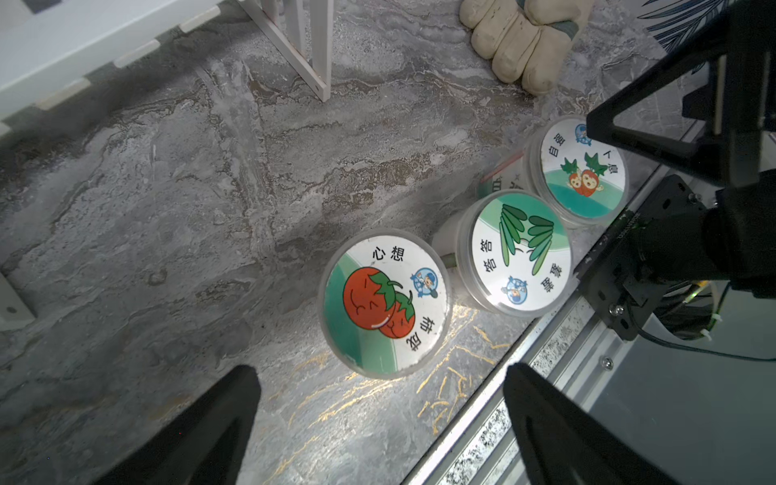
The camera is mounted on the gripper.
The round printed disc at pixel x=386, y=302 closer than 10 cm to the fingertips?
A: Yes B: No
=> A
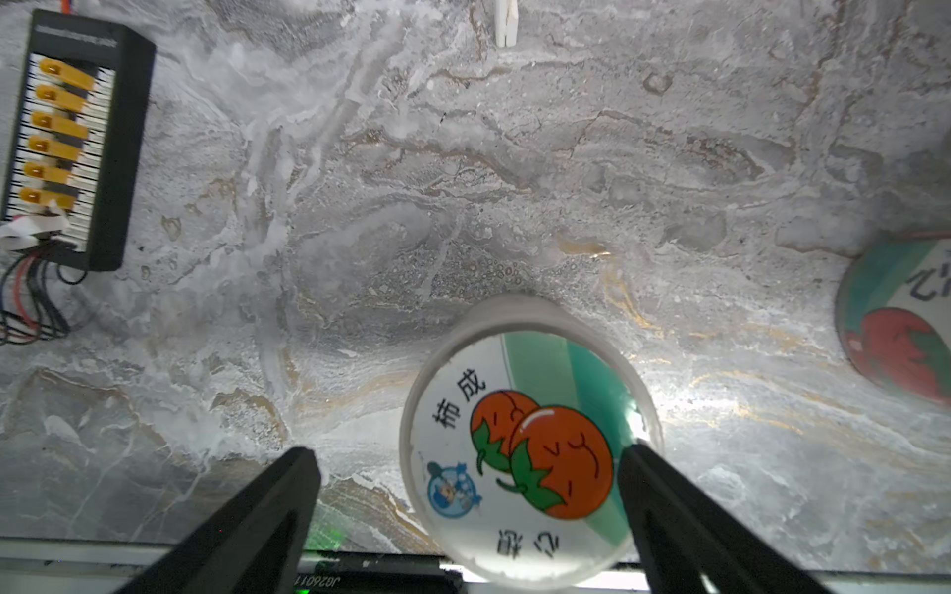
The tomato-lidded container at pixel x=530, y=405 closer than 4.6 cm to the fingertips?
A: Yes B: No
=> A
